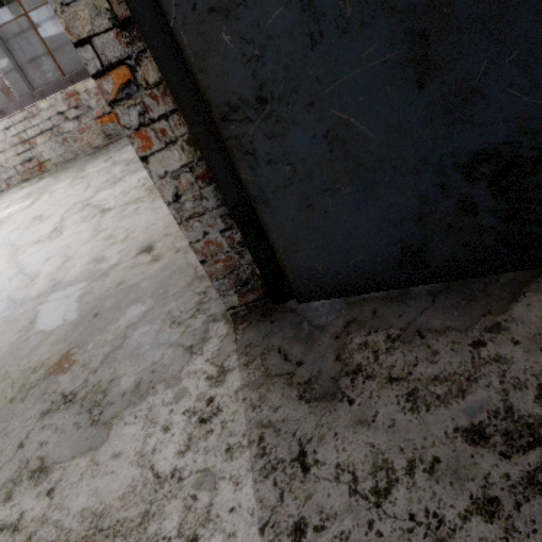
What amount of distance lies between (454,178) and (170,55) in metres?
0.95

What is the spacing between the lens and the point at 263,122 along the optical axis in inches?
56.2

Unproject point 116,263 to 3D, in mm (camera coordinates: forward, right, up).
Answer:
(2824, -951, 54)

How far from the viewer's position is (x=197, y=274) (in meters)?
2.38

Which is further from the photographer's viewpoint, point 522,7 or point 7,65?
point 7,65

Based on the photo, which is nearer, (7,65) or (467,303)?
(467,303)

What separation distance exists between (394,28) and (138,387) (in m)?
1.56

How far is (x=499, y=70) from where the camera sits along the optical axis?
4.01ft

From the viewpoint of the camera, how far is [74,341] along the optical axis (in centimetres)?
232

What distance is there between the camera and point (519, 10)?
3.70 feet

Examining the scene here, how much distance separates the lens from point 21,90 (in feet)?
58.5

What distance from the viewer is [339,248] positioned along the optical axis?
1.70m

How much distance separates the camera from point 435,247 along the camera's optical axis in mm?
1621

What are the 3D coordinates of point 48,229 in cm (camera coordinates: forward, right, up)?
(375, -183, 34)

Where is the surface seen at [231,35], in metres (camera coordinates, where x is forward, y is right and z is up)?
(1.28, -0.11, 0.66)

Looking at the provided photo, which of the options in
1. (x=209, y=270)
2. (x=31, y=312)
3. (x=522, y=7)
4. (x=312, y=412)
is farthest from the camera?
(x=31, y=312)

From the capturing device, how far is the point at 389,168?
146cm

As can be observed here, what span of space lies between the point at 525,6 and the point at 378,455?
1.21 metres

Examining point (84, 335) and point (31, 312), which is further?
point (31, 312)

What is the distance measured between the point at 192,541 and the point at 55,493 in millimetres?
611

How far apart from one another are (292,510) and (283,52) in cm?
126

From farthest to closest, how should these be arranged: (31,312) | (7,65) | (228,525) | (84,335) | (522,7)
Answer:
(7,65) → (31,312) → (84,335) → (228,525) → (522,7)

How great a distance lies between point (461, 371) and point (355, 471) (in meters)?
0.44
